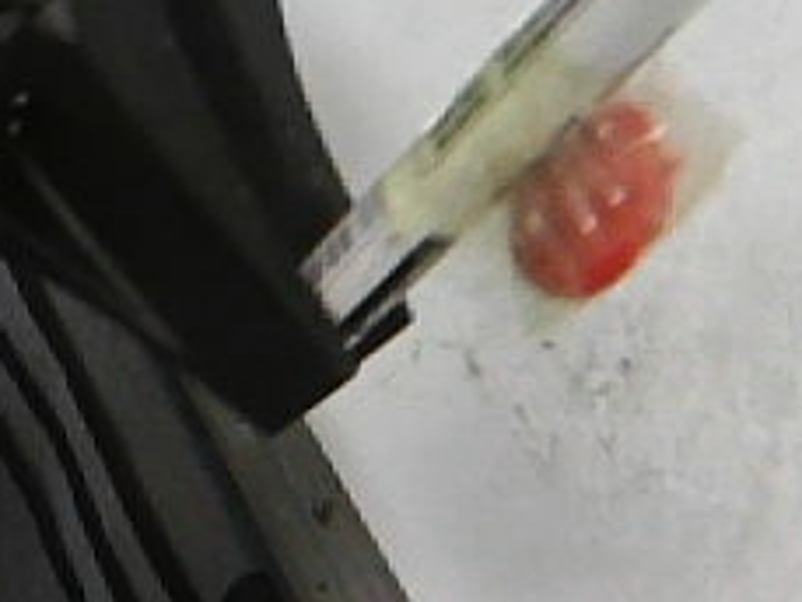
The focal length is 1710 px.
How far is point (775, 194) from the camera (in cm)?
32.4
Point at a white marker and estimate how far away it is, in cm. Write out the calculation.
Pixel: (593, 5)
Edge pixels: (542, 3), (622, 82)
Span in the image = sqrt((622 - 542)**2 + (82 - 3)**2) = 112 px
True span ~ 1.4 cm
Depth = focal length * true span / span in the image = 1710 * 1.4 / 112 = 21.4 cm
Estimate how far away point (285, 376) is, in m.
0.256
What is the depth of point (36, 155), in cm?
25.6
